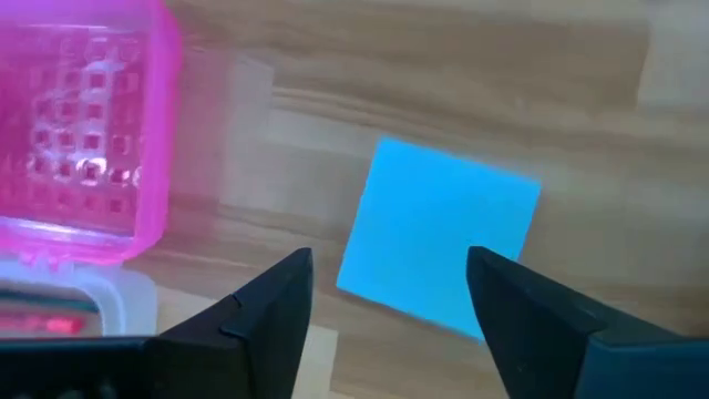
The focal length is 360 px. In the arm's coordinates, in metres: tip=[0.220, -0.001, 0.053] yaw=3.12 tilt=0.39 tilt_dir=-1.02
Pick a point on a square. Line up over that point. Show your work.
Square: at (444, 204)
Where the gripper would land: (410, 235)
Gap right in the picture ≈ 0.017 m
Gap up in the picture ≈ 0.015 m
Picture right, in the arm's axes = (cos(yaw), sin(yaw)) = (cos(3.12), sin(3.12)) = (-1.000, 0.022)
Picture up, in the arm's axes = (-sin(yaw), cos(yaw)) = (-0.022, -1.000)
Move = gap right · picture right + gap up · picture up = 0.017 · (-1.000, 0.022) + 0.015 · (-0.022, -1.000) = (-0.017, -0.015) m
Goal = tip + move = (0.220, -0.001) + (-0.017, -0.015) = (0.203, -0.016) m
Distance to move = √((-0.017)² + (-0.015)²) = 0.023 m
Lined up before the move (within 0.02 m)? 0.023 ≥ 0.02, so no
